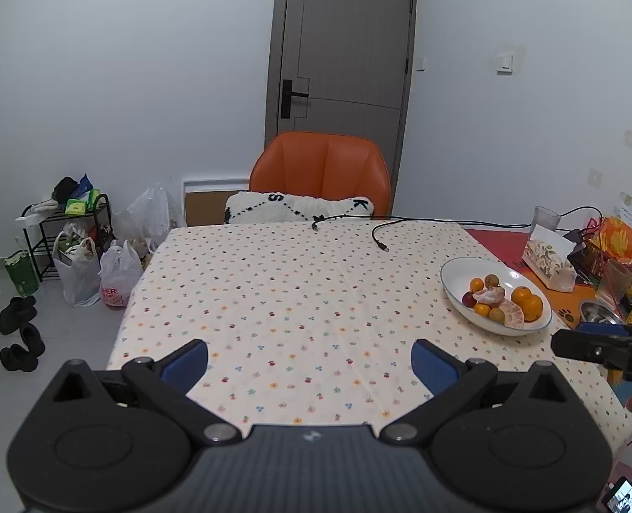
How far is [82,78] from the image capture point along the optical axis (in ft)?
3.968

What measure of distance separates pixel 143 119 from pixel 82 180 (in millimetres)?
519

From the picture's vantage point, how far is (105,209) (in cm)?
157.4

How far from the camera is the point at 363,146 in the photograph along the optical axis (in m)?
1.023

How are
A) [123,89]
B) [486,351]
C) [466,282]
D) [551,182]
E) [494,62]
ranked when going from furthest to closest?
[123,89] → [494,62] → [551,182] → [466,282] → [486,351]

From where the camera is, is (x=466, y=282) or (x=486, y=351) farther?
(x=466, y=282)

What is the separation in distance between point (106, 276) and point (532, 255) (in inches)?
67.69

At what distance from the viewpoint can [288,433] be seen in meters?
0.058

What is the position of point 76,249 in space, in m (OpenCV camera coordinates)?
(-1.284, -0.055, 1.293)

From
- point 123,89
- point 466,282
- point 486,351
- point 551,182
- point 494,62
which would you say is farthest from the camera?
point 123,89

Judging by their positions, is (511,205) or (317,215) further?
(511,205)

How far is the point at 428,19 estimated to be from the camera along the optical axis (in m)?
1.375

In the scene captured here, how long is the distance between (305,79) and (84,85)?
4.441 ft

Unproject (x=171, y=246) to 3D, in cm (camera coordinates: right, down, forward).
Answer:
(-27.7, -2.2, 55.1)

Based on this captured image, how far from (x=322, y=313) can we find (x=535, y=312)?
337mm

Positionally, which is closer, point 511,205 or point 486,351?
point 486,351

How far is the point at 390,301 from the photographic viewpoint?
0.454 meters

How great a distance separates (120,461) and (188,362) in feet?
0.239

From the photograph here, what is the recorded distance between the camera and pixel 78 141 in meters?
1.383

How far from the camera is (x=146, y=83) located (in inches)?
53.95

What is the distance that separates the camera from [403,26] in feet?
4.963

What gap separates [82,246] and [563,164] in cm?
219.1

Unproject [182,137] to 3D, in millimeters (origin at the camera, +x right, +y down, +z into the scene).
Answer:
(-769, -699, 1584)
